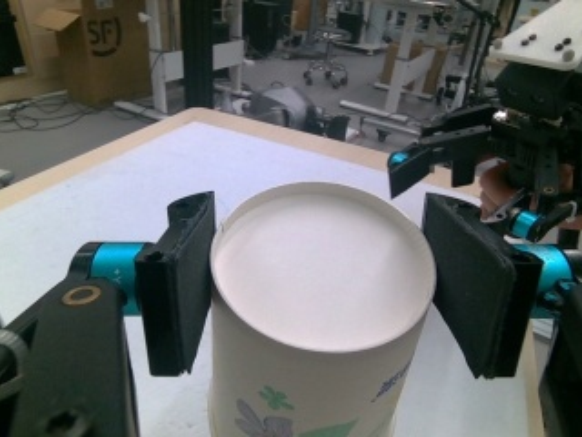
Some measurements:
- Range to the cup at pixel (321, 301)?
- Around 0.082m.
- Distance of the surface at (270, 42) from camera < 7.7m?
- yes
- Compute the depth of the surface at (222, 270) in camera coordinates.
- The depth is 0.088m.
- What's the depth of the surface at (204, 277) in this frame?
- Maybe 0.090m.
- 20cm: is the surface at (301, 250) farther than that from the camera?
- no
